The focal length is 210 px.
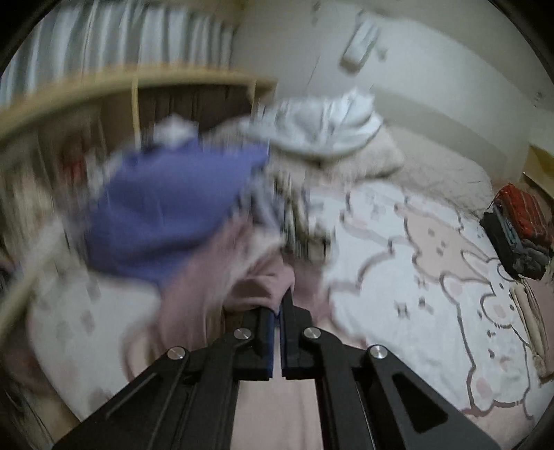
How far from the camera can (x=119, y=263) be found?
240 millimetres

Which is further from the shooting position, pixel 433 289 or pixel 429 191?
pixel 429 191

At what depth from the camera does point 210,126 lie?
654 millimetres

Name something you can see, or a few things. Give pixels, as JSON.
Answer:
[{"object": "pink garment", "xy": [242, 277]}]

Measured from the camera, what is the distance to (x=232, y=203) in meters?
0.33

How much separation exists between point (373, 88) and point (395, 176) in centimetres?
65.0

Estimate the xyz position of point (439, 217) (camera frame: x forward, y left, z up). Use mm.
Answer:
(581, -577, 70)

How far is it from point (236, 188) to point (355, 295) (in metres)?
0.25

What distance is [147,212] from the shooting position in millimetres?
263

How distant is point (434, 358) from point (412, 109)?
128.8 cm

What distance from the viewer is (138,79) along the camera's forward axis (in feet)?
0.95

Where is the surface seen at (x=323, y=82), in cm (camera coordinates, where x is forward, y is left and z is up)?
(98.1, -28.5, 90.5)

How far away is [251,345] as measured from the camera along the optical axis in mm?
74

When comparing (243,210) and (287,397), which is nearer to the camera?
(287,397)

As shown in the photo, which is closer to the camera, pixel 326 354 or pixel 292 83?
pixel 326 354

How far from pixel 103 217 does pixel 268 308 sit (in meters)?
0.29

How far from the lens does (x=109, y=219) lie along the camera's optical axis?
9.47 inches

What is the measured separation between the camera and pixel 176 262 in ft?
0.90
